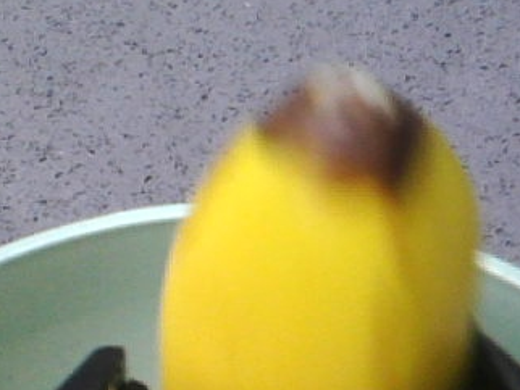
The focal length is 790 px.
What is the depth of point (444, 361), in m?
0.100
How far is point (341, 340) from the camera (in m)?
0.089
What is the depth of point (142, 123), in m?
0.307
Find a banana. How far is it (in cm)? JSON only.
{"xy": [320, 279], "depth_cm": 9.1}
